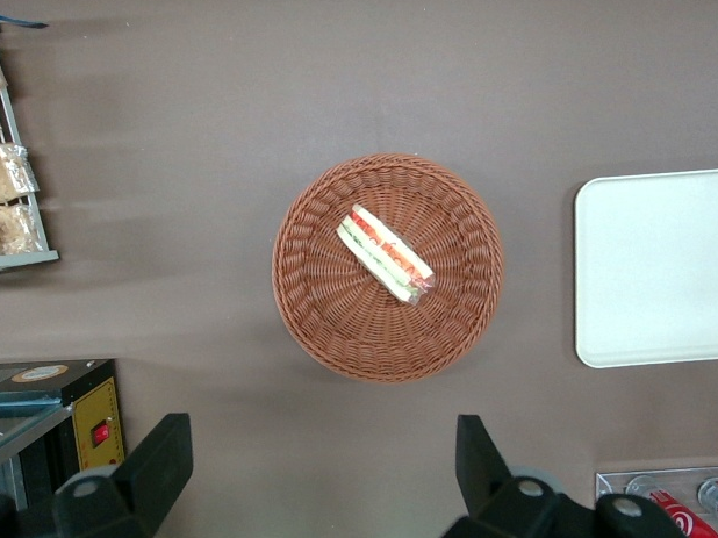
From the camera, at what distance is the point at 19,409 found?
511mm

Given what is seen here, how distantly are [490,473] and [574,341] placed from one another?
0.592 m

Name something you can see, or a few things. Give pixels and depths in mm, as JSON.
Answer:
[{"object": "basket", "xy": [323, 329], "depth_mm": 612}]

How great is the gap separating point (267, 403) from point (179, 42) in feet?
1.651

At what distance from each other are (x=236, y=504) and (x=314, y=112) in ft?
1.901

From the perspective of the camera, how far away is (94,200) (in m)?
0.613

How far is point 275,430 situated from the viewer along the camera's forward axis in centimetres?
65.3

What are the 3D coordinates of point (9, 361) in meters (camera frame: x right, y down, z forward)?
(-0.499, 0.133, 0.641)

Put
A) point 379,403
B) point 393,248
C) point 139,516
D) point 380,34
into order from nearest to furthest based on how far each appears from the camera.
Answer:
point 139,516 → point 393,248 → point 380,34 → point 379,403

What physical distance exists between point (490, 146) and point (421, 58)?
5.78 inches

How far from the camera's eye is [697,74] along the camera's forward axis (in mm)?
591

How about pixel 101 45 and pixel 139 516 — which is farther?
pixel 101 45

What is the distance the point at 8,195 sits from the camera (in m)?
0.558

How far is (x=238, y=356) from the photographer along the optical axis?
2.099 feet

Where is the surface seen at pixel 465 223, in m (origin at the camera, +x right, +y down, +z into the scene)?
(0.138, -0.059, 0.586)

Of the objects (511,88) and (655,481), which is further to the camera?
(655,481)

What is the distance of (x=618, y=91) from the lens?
59.3cm

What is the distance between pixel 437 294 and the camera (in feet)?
2.022
